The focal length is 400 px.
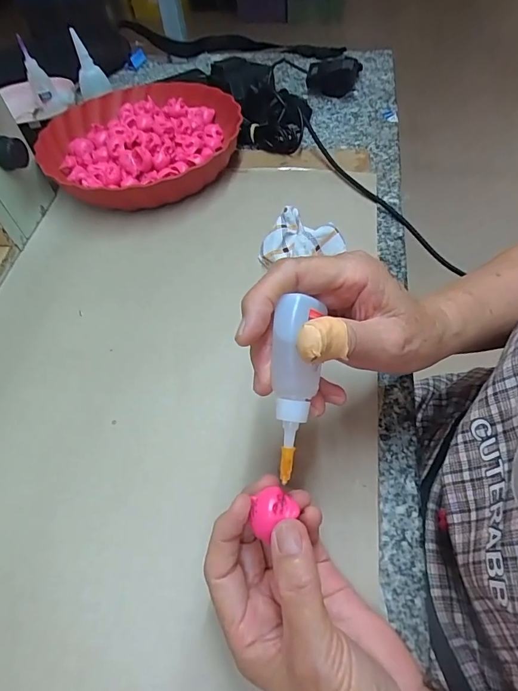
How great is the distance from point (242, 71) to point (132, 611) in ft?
2.08

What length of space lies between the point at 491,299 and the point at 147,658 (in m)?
0.31

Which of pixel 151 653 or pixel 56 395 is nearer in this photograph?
pixel 151 653

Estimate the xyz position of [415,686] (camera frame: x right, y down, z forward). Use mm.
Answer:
(75, 164, 193)

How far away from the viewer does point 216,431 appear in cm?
30.5

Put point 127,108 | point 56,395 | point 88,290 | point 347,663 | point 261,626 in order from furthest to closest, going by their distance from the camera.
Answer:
point 127,108 → point 88,290 → point 56,395 → point 261,626 → point 347,663

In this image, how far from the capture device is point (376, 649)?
20.2 centimetres

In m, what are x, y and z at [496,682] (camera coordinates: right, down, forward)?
(0.141, 0.200, 0.237)

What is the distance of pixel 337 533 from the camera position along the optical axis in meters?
0.26

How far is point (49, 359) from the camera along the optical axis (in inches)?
14.30

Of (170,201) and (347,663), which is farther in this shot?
(170,201)

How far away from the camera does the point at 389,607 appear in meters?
0.24

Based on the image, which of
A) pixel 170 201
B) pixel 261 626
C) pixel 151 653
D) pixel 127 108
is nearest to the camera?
pixel 261 626

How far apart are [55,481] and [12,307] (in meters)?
0.21

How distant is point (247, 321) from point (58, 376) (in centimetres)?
23.9

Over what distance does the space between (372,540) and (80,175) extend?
49.5 cm

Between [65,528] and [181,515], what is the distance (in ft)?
0.26

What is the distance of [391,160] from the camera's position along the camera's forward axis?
0.50 metres

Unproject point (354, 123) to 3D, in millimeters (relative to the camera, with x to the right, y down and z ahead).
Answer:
(135, -314, 565)

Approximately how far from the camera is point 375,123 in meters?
0.56

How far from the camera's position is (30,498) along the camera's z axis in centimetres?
28.8

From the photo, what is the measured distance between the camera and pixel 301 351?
17.9cm

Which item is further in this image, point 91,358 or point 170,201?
point 170,201
